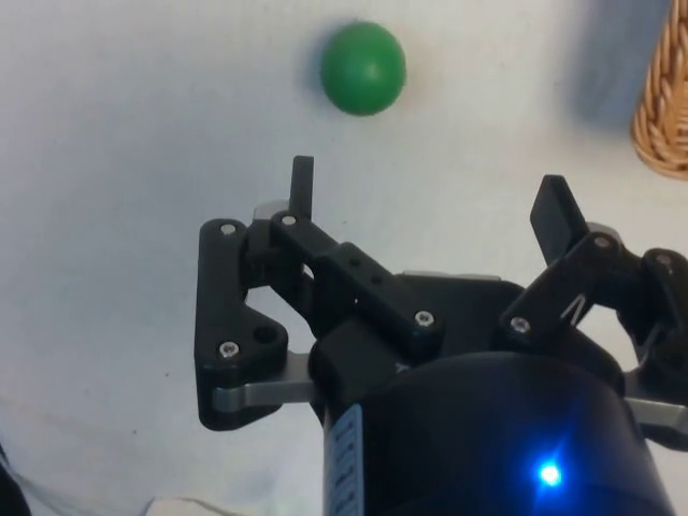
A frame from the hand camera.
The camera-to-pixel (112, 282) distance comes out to 0.452m.
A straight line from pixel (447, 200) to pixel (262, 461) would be 0.317m long.
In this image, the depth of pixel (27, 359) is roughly 0.504m.
